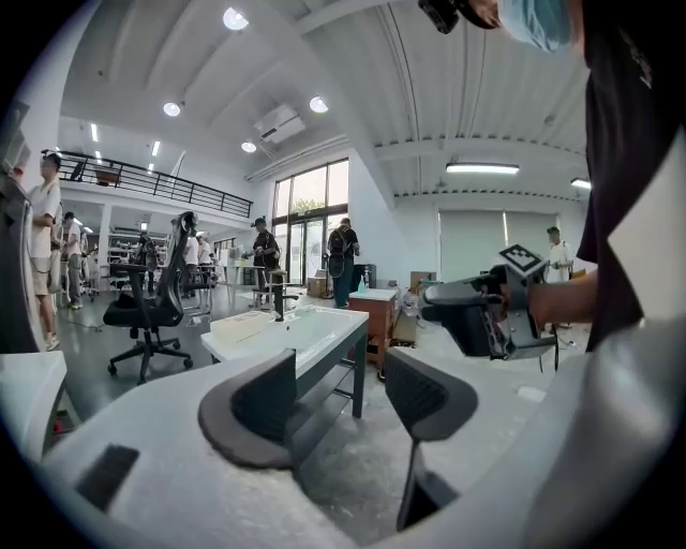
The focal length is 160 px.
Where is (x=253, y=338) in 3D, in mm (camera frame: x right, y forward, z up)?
(-342, 546, -261)

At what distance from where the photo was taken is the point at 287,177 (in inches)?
235.83

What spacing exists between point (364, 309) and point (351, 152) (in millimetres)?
5130

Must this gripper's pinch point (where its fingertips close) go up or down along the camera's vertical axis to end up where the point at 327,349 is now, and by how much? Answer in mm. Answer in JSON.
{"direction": "down", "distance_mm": 209}

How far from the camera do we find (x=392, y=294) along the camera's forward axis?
1774 mm

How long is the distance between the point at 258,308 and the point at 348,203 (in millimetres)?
3690

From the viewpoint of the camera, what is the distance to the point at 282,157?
5202mm

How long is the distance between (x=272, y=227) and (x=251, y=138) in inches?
139.24

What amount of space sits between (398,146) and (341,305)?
117.39 inches

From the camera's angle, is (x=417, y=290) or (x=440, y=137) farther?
(x=417, y=290)

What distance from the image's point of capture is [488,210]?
308.2 centimetres

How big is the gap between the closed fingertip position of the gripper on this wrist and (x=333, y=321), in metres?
0.808

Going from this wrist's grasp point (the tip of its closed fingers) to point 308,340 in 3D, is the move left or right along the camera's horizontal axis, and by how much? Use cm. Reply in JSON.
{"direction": "left", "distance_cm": 19.1}

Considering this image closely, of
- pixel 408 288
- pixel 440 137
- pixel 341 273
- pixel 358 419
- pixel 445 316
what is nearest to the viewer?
pixel 445 316

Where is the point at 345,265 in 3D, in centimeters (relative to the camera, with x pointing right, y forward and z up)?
(5.5, 319.9, 9.7)

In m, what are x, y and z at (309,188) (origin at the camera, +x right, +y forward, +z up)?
(-1.250, 5.570, 3.055)

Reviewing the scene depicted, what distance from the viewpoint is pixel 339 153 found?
4779mm

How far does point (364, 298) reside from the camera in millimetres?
1582

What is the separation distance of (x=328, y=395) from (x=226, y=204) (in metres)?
7.299

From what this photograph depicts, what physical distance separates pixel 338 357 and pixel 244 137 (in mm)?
7234

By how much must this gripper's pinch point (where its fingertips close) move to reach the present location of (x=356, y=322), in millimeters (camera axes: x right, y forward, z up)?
(57, 653, -200)

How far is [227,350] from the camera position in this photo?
41.7 centimetres

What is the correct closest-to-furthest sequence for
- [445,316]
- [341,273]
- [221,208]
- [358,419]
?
[445,316], [358,419], [341,273], [221,208]

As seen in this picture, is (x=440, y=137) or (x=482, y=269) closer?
(x=440, y=137)

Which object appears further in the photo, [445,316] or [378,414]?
[378,414]

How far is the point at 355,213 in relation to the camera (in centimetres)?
446.6

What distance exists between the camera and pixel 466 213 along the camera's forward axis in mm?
3330
